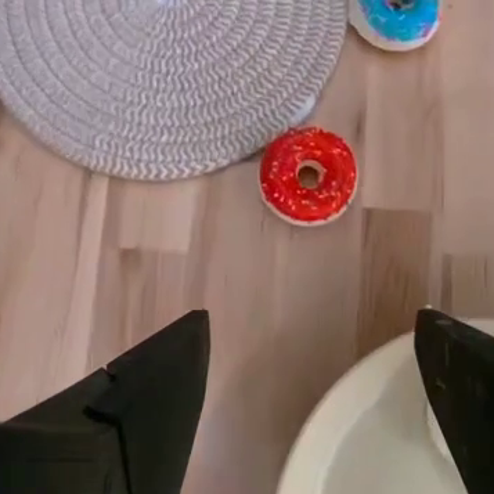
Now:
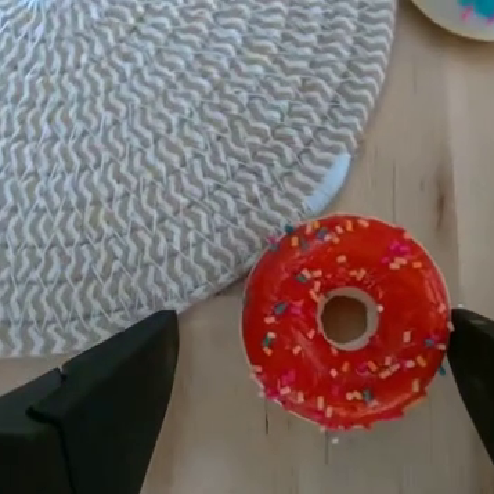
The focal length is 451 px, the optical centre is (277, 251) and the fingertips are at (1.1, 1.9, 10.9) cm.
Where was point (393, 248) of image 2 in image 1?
[335, 144]
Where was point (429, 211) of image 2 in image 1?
[352, 132]
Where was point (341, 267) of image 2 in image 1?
[310, 148]
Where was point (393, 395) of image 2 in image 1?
[324, 207]
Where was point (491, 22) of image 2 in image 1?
[391, 41]
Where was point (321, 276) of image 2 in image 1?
[301, 150]
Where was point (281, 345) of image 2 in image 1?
[277, 175]
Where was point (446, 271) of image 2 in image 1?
[358, 159]
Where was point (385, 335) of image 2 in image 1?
[325, 182]
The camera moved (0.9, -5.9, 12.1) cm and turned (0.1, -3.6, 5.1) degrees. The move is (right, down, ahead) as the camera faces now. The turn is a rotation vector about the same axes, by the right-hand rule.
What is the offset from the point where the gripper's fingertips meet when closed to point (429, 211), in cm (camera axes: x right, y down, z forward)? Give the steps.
Same point in image 1: (352, 132)
Lens distortion: small
Without the rotation = (352, 132) rotated by (-0.1, 3.6, -5.1) degrees = (370, 124)
Disparity in y = 124 - 211 = -87 px
Pixels from centre = 124 - 251 = -127 px
Depth = (focal length × move down - pixels from centre × move ahead) / disparity = (451 × (-5.9) - (-127) × 12.1) / (-87) = (-2660.9 - (-1536.7)) / (-87) = -1124.2 / (-87) = 12.9 cm
Right of the camera = (x - centre x) × depth / focal length = (429 - 277) × 12.9 / 451 = 4.3 cm
Down from the camera = (y - centre y) × depth / focal length = (211 - 251) × 12.9 / 451 = -1.1 cm
Offset = (right, down, depth) - fingertips = (4.3, -1.1, 12.9) - (1.1, 1.9, 10.9) = (3.2, -3.0, 2.0) cm
If I closed now, would that point be between the fingertips? no
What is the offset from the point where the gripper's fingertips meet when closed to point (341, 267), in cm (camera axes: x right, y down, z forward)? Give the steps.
Same point in image 1: (310, 148)
Lens distortion: small
Without the rotation = (310, 148) rotated by (-0.1, 3.6, -5.1) degrees = (329, 144)
Disparity in y = 144 - 267 = -123 px
Pixels from centre = 144 - 251 = -107 px
Depth = (focal length × move down - pixels from centre × move ahead) / disparity = (451 × (-5.9) - (-107) × 12.1) / (-123) = (-2660.9 - (-1294.7)) / (-123) = -1366.2 / (-123) = 11.1 cm
Right of the camera = (x - centre x) × depth / focal length = (341 - 277) × 11.1 / 451 = 1.6 cm
Down from the camera = (y - centre y) × depth / focal length = (267 - 251) × 11.1 / 451 = 0.4 cm
Offset = (right, down, depth) - fingertips = (1.6, 0.4, 11.1) - (1.1, 1.9, 10.9) = (0.5, -1.5, 0.2) cm
If I closed now, would that point be between the fingertips? maybe
